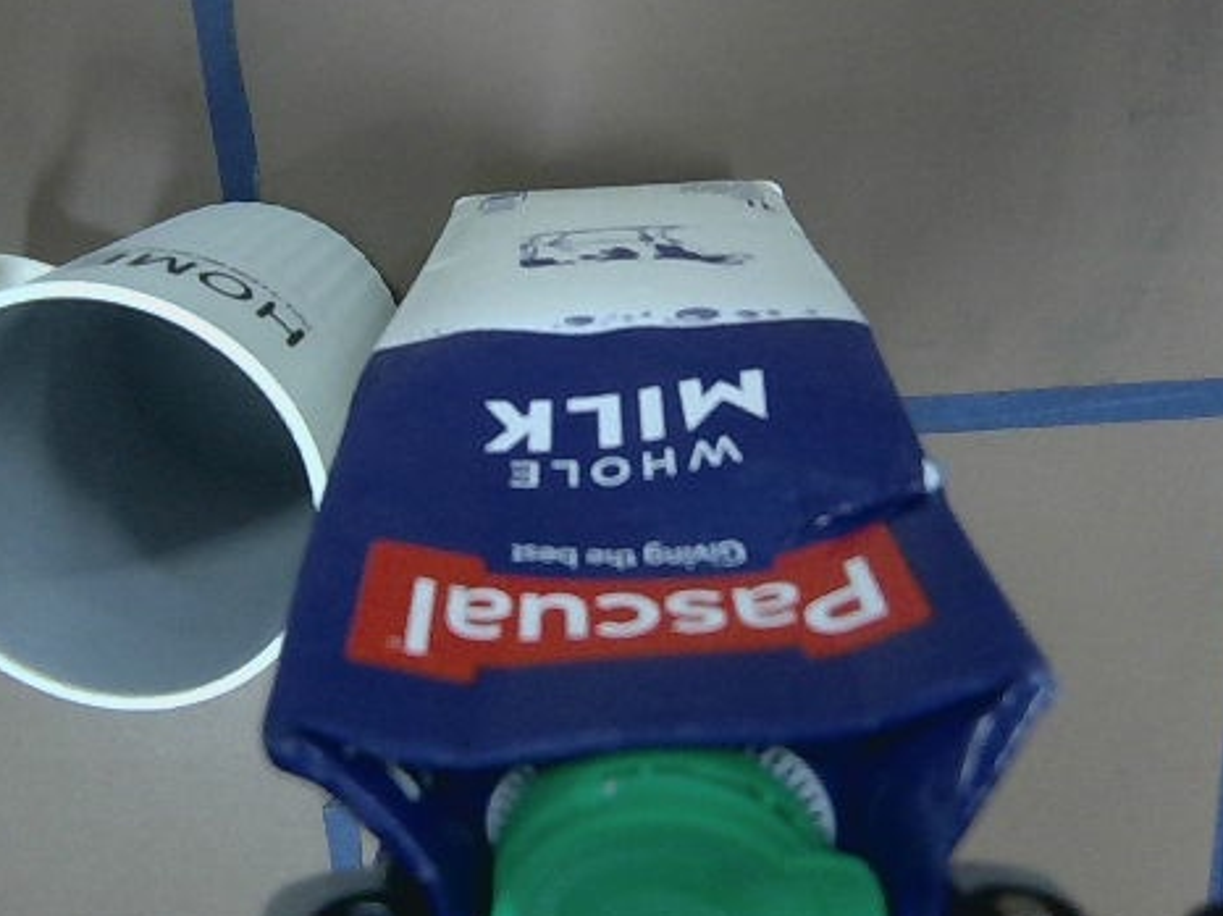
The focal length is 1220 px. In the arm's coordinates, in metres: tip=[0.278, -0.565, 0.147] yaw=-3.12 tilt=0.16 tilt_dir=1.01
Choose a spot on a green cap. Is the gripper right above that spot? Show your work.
Green cap: at (665, 877)
Where the gripper would land: (637, 450)
Error right in the image: about 0.004 m
Error up in the image: about 0.027 m (as if seen from straight overhead; perspective puts the point's pixel below the landing spot)
Image right, in the arm's axes = (cos(yaw), sin(yaw)) = (cos(-3.12), sin(-3.12)) = (-1.000, -0.022)
Image up, in the arm's axes = (-sin(yaw), cos(yaw)) = (0.022, -1.000)
Move = error right * image right + error up * image up = 0.004 * (-1.000, -0.022) + 0.027 * (0.022, -1.000) = (-0.003, -0.027) m
Target = tip + move = (0.278, -0.565) + (-0.003, -0.027) = (0.275, -0.592) m
Distance to move = sqrt((-0.003)^2 + (-0.027)^2) = 0.027 m
Lined up (within 0.02 m)? 0.027 >= 0.02, so no
